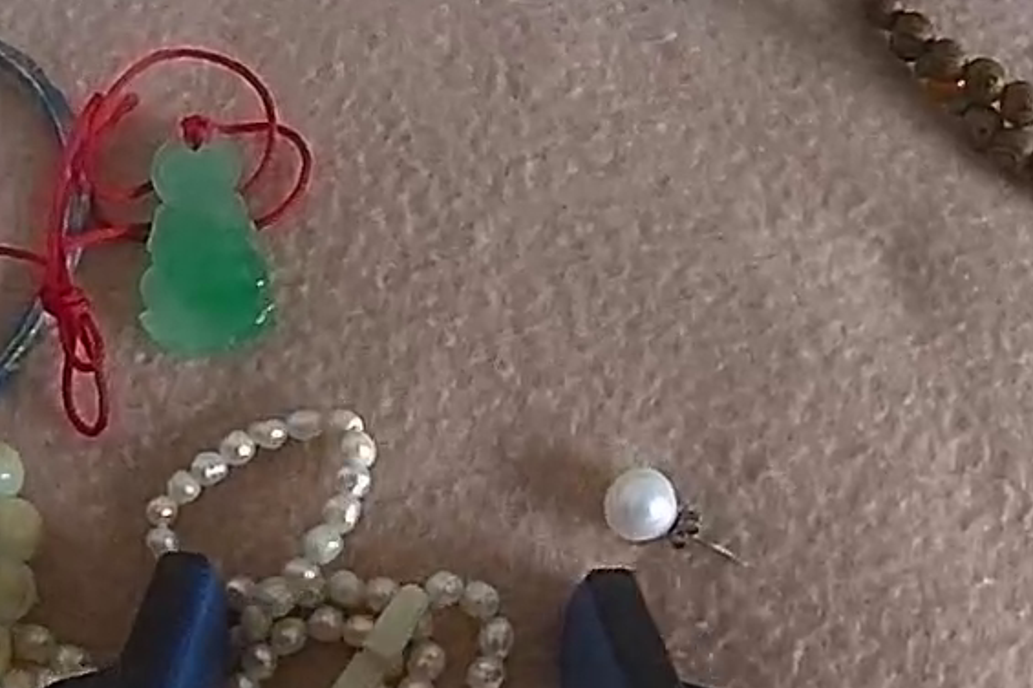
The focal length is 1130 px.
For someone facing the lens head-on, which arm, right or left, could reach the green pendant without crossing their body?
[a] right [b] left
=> [a] right
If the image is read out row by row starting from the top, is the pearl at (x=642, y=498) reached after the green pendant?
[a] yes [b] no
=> [a] yes
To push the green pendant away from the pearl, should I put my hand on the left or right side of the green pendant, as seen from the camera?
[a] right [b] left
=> [a] right
